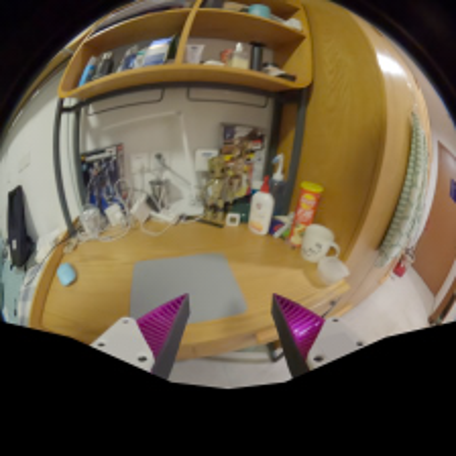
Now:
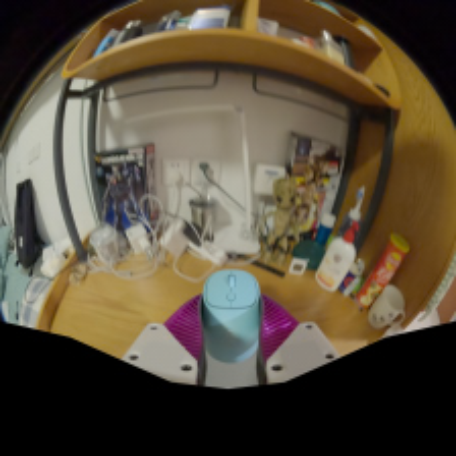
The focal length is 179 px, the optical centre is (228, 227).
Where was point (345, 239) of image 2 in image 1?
[262, 190]
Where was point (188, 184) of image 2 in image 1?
[148, 170]
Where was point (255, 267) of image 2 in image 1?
[200, 223]
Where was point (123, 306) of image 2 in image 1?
[106, 257]
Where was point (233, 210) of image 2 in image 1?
[183, 187]
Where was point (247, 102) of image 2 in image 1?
[187, 106]
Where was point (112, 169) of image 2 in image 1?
[94, 164]
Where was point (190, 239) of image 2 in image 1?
[151, 208]
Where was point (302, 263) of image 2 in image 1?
[235, 216]
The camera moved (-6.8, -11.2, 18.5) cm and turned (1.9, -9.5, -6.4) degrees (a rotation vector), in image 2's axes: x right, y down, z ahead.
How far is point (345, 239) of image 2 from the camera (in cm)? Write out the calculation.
Match in image 1: (262, 190)
Lens distortion: too large to triangulate
Depth ≈ 35.7 cm
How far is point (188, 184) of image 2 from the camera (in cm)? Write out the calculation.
Match in image 1: (148, 170)
Lens distortion: too large to triangulate
Depth ≈ 54.4 cm
